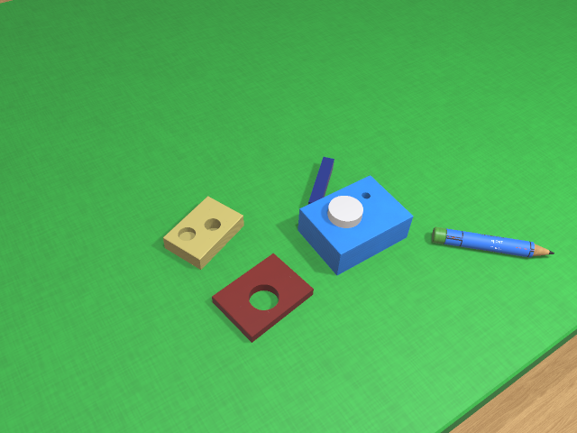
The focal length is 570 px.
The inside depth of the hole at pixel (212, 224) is 14 mm.
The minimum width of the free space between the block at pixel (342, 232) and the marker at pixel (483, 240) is 23 mm.
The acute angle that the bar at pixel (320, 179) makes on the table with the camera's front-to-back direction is 12 degrees.
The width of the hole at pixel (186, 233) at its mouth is 16 mm.
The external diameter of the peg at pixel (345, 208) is 30 mm.
